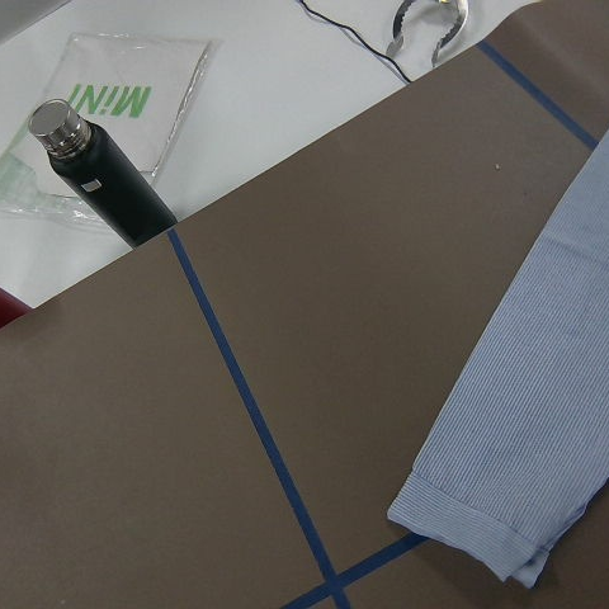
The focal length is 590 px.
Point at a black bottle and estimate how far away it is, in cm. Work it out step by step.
Location: (84, 155)
Edges: (75, 191), (122, 152)
Size in pixels = sqrt((122 - 75)^2 + (191 - 152)^2) = 61 px
Physical size: about 6.6 cm
Depth = focal length * physical size / size in pixels = 590 * 6.6 / 61 = 63.8 cm
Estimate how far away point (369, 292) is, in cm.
55.8
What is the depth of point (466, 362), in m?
0.506
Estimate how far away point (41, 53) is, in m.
1.026
